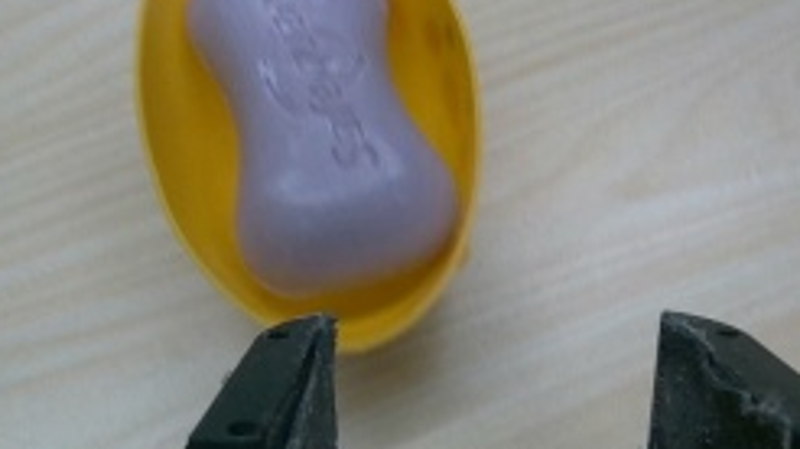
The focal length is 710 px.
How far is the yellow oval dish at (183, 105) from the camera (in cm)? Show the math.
Actual size ≈ 7.4 cm
Opposite edges: (144, 138), (479, 138)
Size in the image = 479 - 144 = 335 px
Depth = focal length * actual size / size in the image = 710 * 7.4 / 335 = 15.7 cm
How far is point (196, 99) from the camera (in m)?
0.166
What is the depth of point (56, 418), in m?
0.184
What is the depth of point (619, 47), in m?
0.233
